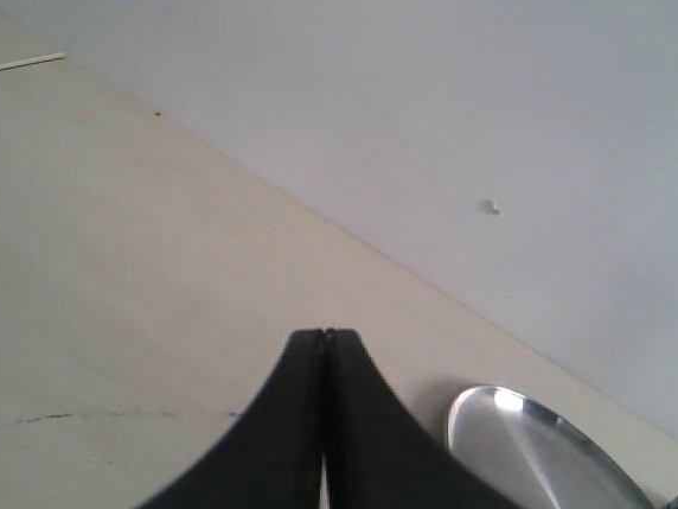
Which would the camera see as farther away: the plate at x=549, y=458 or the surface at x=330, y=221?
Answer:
the surface at x=330, y=221
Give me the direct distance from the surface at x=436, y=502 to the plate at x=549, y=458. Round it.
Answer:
around 57 centimetres
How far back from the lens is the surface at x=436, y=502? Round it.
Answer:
around 6 centimetres
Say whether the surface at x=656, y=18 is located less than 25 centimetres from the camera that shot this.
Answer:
no
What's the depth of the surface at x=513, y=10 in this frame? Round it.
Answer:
around 58 centimetres
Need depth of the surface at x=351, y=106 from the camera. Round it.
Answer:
around 65 centimetres
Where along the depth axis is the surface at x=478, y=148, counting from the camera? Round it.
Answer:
around 65 centimetres
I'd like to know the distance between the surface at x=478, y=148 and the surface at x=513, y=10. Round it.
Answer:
around 15 centimetres
